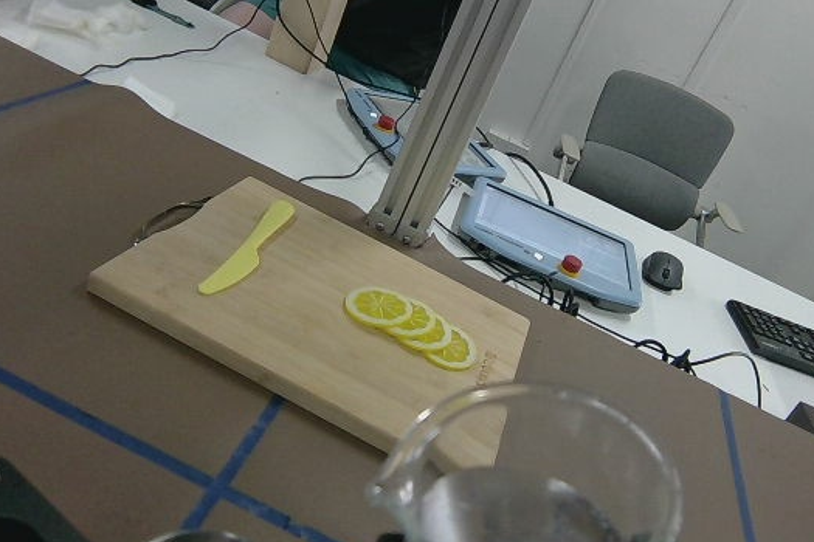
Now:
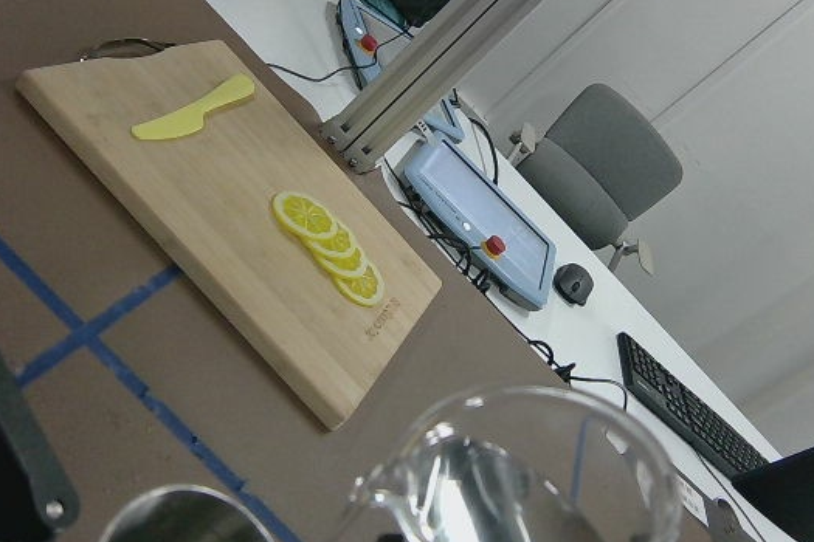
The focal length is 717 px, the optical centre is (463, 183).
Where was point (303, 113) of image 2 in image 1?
[346, 213]
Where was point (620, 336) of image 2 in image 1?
[729, 305]
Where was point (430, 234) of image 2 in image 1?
[505, 277]
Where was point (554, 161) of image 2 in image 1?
[603, 160]
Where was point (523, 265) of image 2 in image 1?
[606, 272]
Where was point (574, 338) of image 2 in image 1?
[682, 324]
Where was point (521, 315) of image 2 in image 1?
[622, 320]
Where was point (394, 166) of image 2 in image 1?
[450, 226]
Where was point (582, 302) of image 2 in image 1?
[678, 286]
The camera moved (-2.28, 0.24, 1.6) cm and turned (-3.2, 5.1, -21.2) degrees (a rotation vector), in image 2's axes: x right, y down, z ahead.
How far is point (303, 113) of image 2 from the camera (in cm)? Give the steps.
Match in image 1: (346, 213)
Lens distortion: small
Corrected for the turn = (346, 213) rotated by (3.2, -5.1, 21.2) degrees = (285, 117)
Disparity in x = 285 − 303 = -18 px
Pixels from centre = 285 − 463 = -178 px
Depth = (focal length × move right − pixels from centre × move ahead) ÷ disparity = (717 × (-2.28) − (-178) × 1.6) ÷ (-18) = (-1634.76 − (-284.8)) ÷ (-18) = -1349.96 ÷ (-18) = 75.0 cm
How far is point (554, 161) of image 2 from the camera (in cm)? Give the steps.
Match in image 1: (603, 160)
Lens distortion: small
Corrected for the turn = (603, 160) rotated by (3.2, -5.1, 21.2) degrees = (545, 161)
Disparity in x = 545 − 554 = -9 px, too small to triangulate
Depth ≈ 224.4 cm
